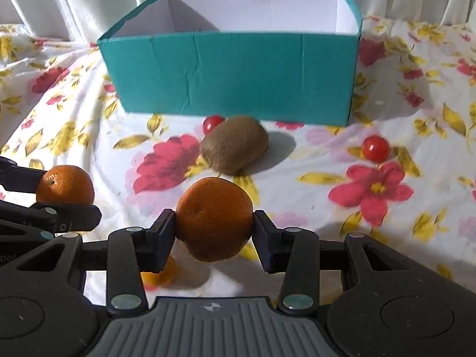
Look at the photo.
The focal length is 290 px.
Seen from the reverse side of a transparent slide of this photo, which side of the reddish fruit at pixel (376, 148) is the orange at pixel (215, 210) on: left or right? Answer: right
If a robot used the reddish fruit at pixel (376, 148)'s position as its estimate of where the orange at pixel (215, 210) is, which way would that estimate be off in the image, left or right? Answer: right
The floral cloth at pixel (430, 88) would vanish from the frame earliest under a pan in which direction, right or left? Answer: left
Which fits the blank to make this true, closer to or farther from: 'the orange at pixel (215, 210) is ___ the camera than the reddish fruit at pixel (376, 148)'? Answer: closer to
